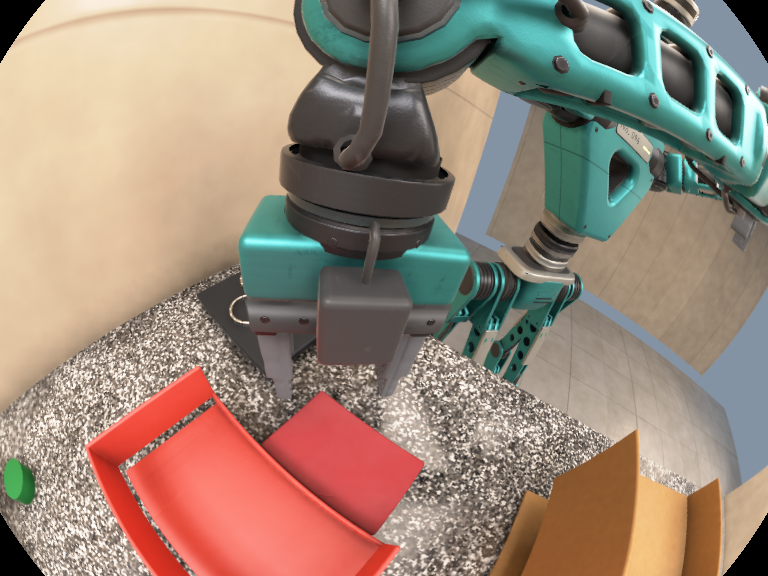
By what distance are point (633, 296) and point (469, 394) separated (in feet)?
11.576

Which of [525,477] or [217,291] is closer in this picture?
[525,477]

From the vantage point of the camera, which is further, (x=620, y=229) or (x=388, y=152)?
(x=620, y=229)

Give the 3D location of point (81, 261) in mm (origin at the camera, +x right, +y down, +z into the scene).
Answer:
(-267, -23, 126)

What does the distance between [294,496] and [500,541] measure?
148 mm

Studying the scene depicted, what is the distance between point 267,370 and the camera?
5.84 inches

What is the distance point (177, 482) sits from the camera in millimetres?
103

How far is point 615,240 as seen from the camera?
2169mm

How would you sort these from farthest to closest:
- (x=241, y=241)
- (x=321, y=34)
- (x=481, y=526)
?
(x=481, y=526)
(x=241, y=241)
(x=321, y=34)

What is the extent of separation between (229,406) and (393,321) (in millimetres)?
164

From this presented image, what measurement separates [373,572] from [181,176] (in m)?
0.320

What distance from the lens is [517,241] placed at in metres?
2.903

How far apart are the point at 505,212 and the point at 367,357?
10.571 ft

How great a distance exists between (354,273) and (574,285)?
71.9cm

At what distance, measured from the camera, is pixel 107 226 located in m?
0.141

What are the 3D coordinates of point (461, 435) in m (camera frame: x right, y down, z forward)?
(0.063, 0.120, 0.190)

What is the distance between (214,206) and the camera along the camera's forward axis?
0.783 ft

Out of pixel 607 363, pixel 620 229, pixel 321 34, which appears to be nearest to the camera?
pixel 321 34

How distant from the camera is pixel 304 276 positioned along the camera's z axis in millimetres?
99

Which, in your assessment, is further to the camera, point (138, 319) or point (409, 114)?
point (138, 319)

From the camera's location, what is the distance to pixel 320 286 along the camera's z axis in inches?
3.49

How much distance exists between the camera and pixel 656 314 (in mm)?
2069

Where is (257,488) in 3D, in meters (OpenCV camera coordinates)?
(-0.079, 0.125, 0.121)
